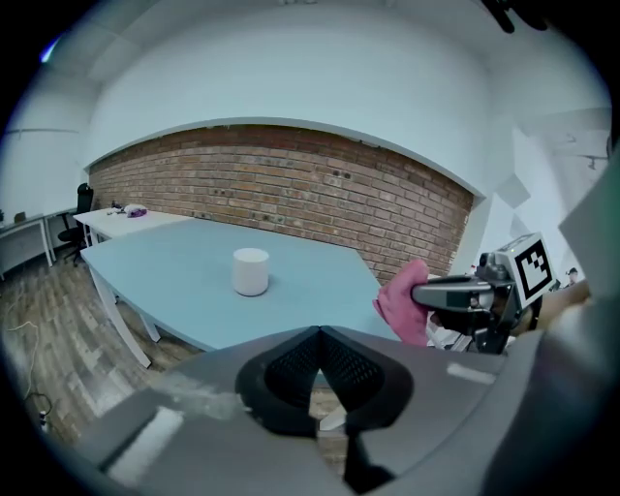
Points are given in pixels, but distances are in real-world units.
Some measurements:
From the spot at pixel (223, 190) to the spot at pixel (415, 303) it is 1.098 metres.
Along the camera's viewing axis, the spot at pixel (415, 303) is 0.176 metres out.
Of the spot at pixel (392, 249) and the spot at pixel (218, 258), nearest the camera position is the spot at pixel (218, 258).
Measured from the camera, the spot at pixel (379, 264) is 0.957 metres away.
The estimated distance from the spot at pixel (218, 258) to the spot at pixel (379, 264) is 0.930 metres.
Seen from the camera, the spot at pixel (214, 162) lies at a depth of 0.772 metres.
